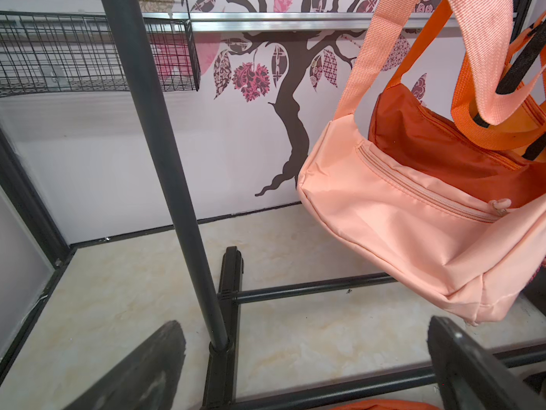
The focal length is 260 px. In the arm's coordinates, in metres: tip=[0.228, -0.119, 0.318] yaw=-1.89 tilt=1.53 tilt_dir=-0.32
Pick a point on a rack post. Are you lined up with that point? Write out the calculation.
Rack post: at (121, 25)
Going straight down, the gripper lands: below the image
Error right in the image ~ -0.120 m
Error up in the image ~ 0.145 m
Image right, in the arm's axes = (cos(yaw), sin(yaw)) = (cos(-1.89), sin(-1.89)) = (-0.314, -0.949)
Image up, in the arm's axes = (-sin(yaw), cos(yaw)) = (0.949, -0.314)
Move = error right * image right + error up * image up = -0.120 * (-0.314, -0.949) + 0.145 * (0.949, -0.314) = (0.175, 0.068) m
Target = tip + move = (0.228, -0.119) + (0.175, 0.068) = (0.403, -0.051) m
Distance to move = sqrt(0.175**2 + 0.068**2) = 0.188 m
Lined up (within 0.02 m)? 0.188 >= 0.02, so no
